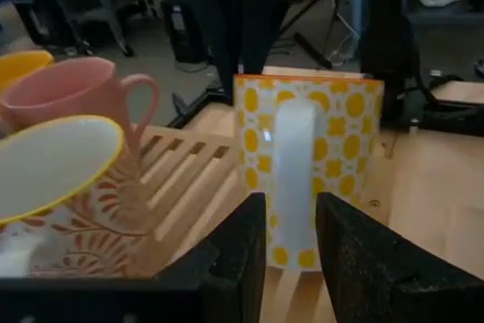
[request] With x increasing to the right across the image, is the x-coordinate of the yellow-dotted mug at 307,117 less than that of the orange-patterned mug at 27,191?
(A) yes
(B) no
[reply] B
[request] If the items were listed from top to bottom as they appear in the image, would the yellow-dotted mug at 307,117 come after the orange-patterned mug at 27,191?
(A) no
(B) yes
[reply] A
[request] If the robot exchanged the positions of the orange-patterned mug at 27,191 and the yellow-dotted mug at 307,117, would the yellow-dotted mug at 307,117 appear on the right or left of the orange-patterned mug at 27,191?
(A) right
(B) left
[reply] B
